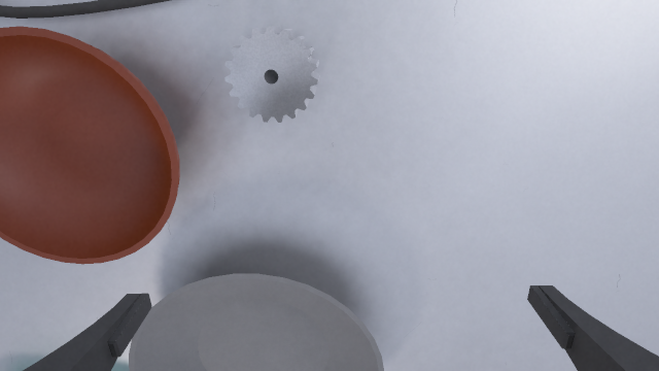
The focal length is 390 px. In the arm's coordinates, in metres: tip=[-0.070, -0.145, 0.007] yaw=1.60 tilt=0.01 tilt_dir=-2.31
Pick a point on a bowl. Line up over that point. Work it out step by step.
Bowl: pixel (79, 150)
Spot straight below the gripper: (336, 161)
Gap right in the picture ≈ -0.126 m
Gap up in the picture ≈ 0.010 m
Picture right, in the arm's axes = (cos(yaw), sin(yaw)) = (cos(1.60), sin(1.60)) = (-0.029, 1.000)
Picture up, in the arm's axes = (-sin(yaw), cos(yaw)) = (-1.000, -0.029)
Move = gap right · picture right + gap up · picture up = -0.126 · (-0.029, 1.000) + 0.010 · (-1.000, -0.029) = (-0.006, -0.126) m
New position = tip + move = (-0.070, -0.145) + (-0.006, -0.126) = (-0.076, -0.271) m
Length of the move = √((-0.006)² + (-0.126)²) = 0.126 m
Lined up before the move (within 0.02 m)? 0.126 ≥ 0.02, so no
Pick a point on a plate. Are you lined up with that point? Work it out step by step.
Plate: pixel (252, 329)
Spot straight below the gripper: (336, 161)
Gap right in the picture ≈ -0.052 m
Gap up in the picture ≈ -0.102 m
Picture right, in the arm's axes = (cos(yaw), sin(yaw)) = (cos(1.60), sin(1.60)) = (-0.029, 1.000)
Picture up, in the arm's axes = (-sin(yaw), cos(yaw)) = (-1.000, -0.029)
Move = gap right · picture right + gap up · picture up = -0.052 · (-0.029, 1.000) + (-0.102) · (-1.000, -0.029) = (0.104, -0.049) m
New position = tip + move = (-0.070, -0.145) + (0.104, -0.049) = (0.034, -0.194) m
Length of the move = √(0.104² + (-0.049)²) = 0.115 m
Lined up (within 0.02 m)? 0.115 ≥ 0.02, so no
